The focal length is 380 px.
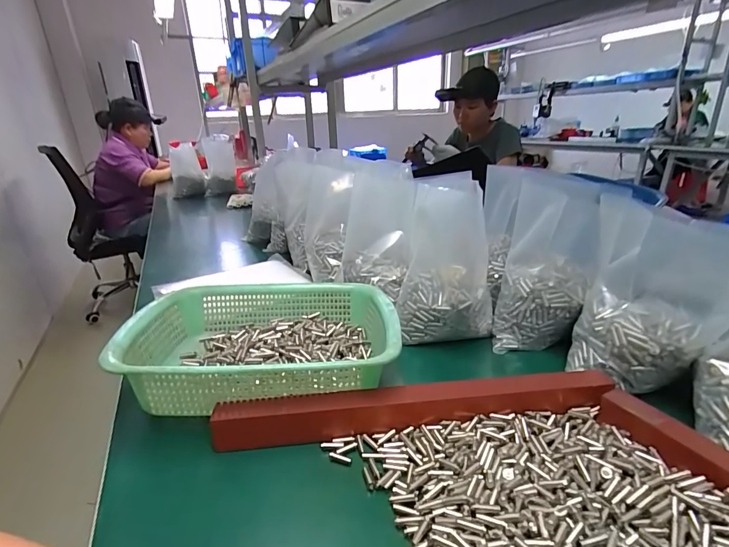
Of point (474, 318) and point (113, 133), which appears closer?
point (474, 318)

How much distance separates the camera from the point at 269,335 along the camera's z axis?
46.7 cm

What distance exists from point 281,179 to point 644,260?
697 mm

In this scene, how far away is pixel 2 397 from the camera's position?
1582mm

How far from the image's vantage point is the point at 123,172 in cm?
198.3

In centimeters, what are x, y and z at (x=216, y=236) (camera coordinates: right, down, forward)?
(-63.2, -15.9, 164.2)

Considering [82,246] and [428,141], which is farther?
[82,246]

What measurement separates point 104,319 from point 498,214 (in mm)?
2458

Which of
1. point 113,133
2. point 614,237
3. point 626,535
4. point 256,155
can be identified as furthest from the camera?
point 113,133

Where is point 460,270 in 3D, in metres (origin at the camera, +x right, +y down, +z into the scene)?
(0.141, -0.004, 0.568)

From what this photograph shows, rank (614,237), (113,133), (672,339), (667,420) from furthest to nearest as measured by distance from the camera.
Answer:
(113,133), (614,237), (672,339), (667,420)

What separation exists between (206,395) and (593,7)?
3.238ft

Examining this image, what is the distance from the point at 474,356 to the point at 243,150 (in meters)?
1.659

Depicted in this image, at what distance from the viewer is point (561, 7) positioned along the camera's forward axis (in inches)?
28.35

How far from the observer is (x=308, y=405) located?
0.367 metres

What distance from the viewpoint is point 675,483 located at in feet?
0.992

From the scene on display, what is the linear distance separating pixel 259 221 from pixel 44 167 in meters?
1.781

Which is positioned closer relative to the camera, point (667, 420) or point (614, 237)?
point (667, 420)

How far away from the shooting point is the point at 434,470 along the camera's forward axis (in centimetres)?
33.2

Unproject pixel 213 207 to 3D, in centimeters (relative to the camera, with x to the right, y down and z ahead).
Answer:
(-62.9, -27.6, 160.1)

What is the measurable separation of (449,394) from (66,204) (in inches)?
93.81

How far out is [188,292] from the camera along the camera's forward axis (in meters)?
0.532

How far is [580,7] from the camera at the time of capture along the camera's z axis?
2.455 ft
